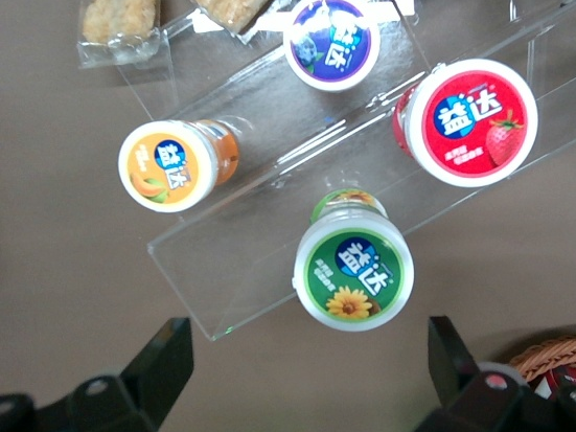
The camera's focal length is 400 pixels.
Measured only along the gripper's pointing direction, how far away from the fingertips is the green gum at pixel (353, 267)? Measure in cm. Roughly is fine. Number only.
3

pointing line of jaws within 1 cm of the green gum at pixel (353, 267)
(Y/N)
N

